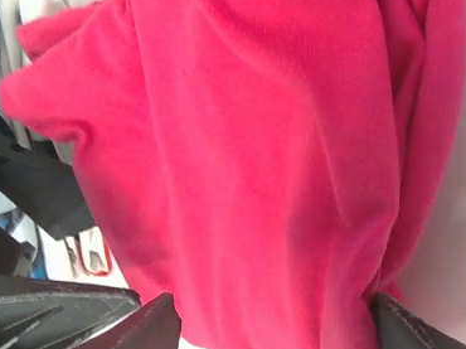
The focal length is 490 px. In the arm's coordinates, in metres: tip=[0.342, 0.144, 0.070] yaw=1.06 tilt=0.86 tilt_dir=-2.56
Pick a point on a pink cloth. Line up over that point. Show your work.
Pink cloth: at (255, 98)
Spot straight below the gripper: (406, 213)
Gap right in the image ≈ -0.032 m
Gap up in the image ≈ 0.049 m
Image right, in the arm's axes = (cos(yaw), sin(yaw)) = (cos(1.06), sin(1.06)) = (0.489, 0.872)
Image up, in the arm's axes = (-sin(yaw), cos(yaw)) = (-0.872, 0.489)
Move = gap right · image right + gap up · image up = -0.032 · (0.489, 0.872) + 0.049 · (-0.872, 0.489) = (-0.058, -0.004) m
Target = tip + move = (0.342, 0.144) + (-0.058, -0.004) = (0.284, 0.140) m
Distance to move = √((-0.058)² + (-0.004)²) = 0.058 m
Lined up before the move (within 0.02 m)? 0.058 ≥ 0.02, so no
